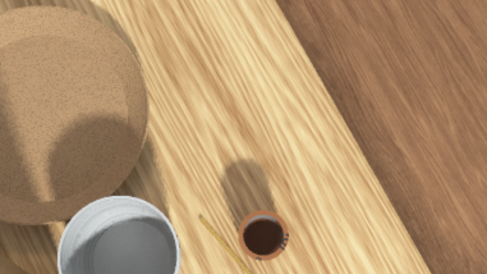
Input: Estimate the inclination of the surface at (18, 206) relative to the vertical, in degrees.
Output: approximately 56°
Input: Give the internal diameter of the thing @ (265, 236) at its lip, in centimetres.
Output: approximately 3.1 cm
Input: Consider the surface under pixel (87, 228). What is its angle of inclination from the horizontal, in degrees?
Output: approximately 79°
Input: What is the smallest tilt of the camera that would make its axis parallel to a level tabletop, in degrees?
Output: approximately 77°
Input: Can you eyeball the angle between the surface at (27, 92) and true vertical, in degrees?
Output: approximately 90°
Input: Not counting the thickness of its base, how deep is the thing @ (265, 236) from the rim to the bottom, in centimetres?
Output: approximately 3.3 cm
